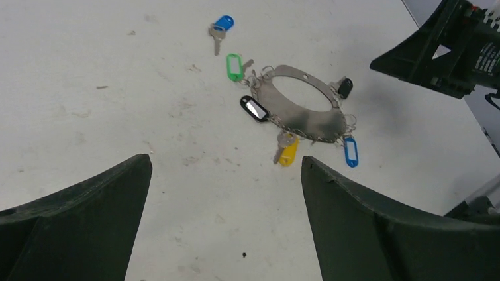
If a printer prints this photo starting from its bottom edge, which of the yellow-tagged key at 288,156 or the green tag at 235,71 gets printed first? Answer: The yellow-tagged key
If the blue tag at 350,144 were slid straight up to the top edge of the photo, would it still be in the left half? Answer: No
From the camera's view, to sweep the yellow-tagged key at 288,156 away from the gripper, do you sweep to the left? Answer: No
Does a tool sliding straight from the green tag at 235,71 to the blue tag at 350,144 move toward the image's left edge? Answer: No
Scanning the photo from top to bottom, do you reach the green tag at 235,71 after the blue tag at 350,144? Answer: No
